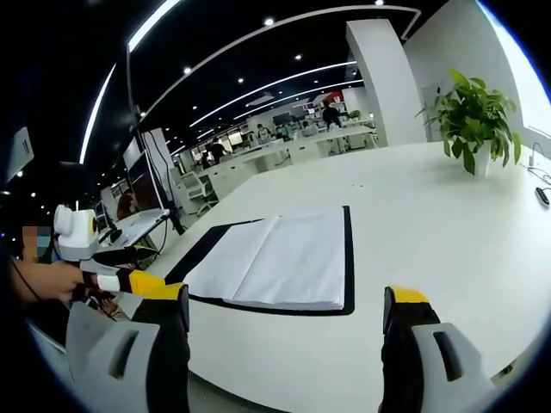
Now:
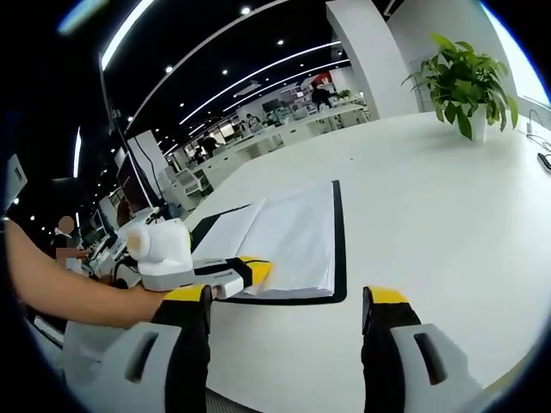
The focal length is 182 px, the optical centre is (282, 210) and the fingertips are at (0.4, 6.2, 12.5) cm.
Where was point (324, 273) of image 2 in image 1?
[335, 289]
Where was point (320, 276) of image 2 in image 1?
[331, 292]
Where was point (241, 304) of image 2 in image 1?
[254, 312]
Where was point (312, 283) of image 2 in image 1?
[323, 298]
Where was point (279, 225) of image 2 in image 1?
[292, 244]
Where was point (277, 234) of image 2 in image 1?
[291, 252]
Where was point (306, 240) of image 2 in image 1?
[319, 259]
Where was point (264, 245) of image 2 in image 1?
[278, 261]
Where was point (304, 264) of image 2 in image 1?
[316, 280]
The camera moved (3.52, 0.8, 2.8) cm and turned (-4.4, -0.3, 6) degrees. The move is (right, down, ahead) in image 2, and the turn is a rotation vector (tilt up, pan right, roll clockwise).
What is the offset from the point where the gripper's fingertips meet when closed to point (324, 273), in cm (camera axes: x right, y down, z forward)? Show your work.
In image 1: (335, 289)
Lens distortion: too large to triangulate
Depth by eye ≈ 21.4 cm
Right of the camera ≈ 5.2 cm
Down from the camera ≈ 7.9 cm
Offset = (right, down, depth) - fingertips = (5.2, 7.9, 21.4) - (0.4, 6.2, 12.5) = (4.8, 1.7, 8.9) cm
Between the fingers? no
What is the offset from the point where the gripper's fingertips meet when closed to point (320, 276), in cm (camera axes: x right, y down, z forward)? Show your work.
In image 1: (331, 292)
Lens distortion: too large to triangulate
Depth by eye ≈ 21.1 cm
Right of the camera ≈ 4.7 cm
Down from the camera ≈ 8.2 cm
Offset = (right, down, depth) - fingertips = (4.7, 8.2, 21.1) - (0.4, 6.2, 12.5) = (4.3, 2.0, 8.6) cm
Between the fingers? no
